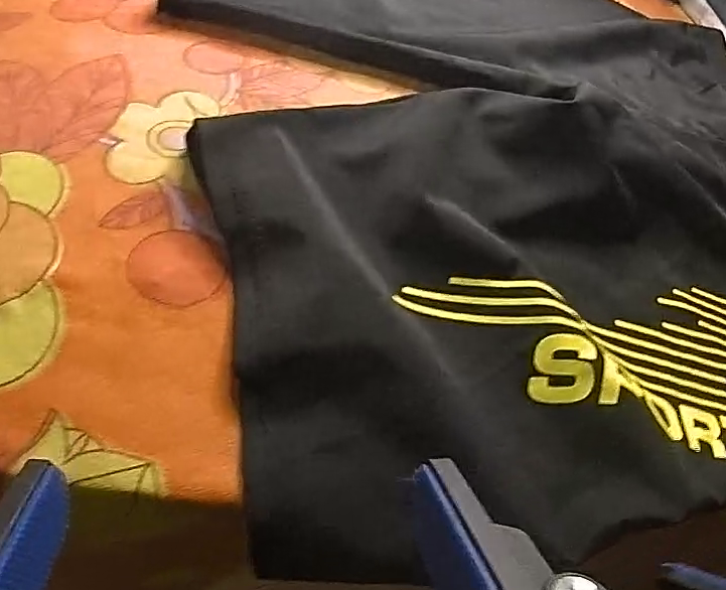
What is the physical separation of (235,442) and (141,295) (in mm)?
63

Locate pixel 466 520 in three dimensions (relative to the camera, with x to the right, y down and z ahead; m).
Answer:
(0.017, 0.035, 0.094)

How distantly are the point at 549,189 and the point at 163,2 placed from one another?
0.749 ft

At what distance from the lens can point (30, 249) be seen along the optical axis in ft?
0.674

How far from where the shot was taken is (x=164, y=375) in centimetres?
18.8

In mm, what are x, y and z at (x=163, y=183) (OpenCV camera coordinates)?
(-78, -45, 236)

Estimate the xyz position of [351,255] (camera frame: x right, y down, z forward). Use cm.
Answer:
(-0.4, -1.4, 22.1)

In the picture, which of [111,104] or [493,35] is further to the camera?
[493,35]

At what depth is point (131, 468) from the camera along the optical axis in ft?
0.551

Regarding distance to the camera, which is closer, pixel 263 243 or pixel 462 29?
pixel 263 243

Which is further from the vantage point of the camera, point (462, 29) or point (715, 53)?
point (715, 53)

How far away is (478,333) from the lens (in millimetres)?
217

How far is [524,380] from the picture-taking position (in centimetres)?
20.8

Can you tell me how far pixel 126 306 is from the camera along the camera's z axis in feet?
0.655

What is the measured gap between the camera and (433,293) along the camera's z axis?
0.741 ft

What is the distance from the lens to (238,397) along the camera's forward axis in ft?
0.616

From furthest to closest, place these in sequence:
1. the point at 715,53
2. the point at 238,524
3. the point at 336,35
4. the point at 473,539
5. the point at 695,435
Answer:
1. the point at 715,53
2. the point at 336,35
3. the point at 695,435
4. the point at 238,524
5. the point at 473,539

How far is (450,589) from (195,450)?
0.348ft

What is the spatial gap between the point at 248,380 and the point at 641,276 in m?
0.187

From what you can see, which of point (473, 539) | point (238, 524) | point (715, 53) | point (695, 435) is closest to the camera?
point (473, 539)

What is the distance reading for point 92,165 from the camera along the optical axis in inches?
9.27

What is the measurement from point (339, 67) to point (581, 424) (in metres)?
0.215

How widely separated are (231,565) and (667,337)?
197 mm
